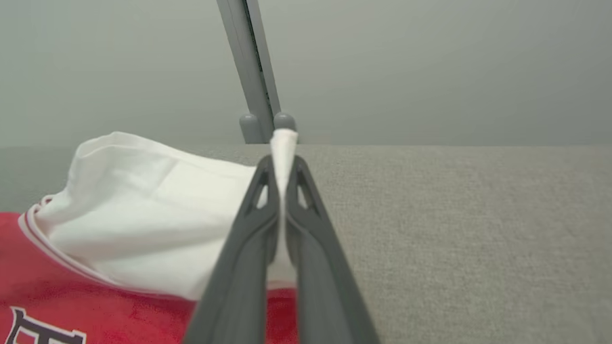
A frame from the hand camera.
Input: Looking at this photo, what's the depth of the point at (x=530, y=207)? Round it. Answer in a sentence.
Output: From the viewpoint of this photo, the point at (x=530, y=207) is 23 cm away.
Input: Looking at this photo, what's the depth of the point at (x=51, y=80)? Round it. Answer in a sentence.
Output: From the viewpoint of this photo, the point at (x=51, y=80) is 65 cm away.
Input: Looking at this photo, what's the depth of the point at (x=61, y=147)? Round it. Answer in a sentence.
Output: From the viewpoint of this photo, the point at (x=61, y=147) is 41 cm away.
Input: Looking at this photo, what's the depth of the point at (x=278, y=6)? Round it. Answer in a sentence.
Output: From the viewpoint of this photo, the point at (x=278, y=6) is 47 cm away.
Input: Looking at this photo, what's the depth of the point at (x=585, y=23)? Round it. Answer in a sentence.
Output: From the viewpoint of this photo, the point at (x=585, y=23) is 41 cm away.
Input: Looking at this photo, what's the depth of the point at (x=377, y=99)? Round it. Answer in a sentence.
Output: From the viewpoint of this photo, the point at (x=377, y=99) is 55 cm away.
